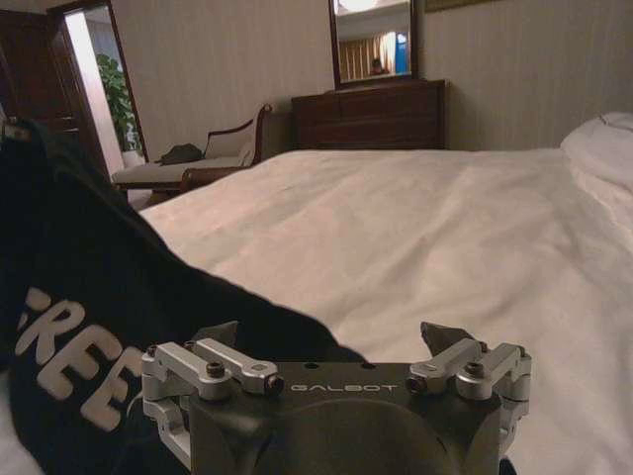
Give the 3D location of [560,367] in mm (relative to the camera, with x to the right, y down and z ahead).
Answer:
(196, 101, 303)

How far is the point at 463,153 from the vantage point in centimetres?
128.9

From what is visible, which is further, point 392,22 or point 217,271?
point 392,22

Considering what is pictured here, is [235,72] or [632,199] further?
[235,72]

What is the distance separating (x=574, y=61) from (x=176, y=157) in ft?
10.784

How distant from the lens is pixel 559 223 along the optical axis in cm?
53.9

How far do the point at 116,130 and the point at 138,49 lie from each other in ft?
4.326

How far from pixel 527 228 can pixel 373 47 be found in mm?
2913

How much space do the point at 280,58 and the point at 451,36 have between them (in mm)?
1399

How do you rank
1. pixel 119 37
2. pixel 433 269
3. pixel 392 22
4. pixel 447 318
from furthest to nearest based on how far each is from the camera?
1. pixel 119 37
2. pixel 392 22
3. pixel 433 269
4. pixel 447 318

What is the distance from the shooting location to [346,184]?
3.140 feet

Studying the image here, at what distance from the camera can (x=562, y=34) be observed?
259.0 centimetres

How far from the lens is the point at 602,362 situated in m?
0.301

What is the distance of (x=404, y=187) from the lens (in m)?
0.864

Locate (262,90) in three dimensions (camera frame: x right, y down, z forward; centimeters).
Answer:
(-44.8, -135.6, 349.4)

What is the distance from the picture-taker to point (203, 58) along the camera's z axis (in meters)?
3.589

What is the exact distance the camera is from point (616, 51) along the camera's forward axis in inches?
99.14
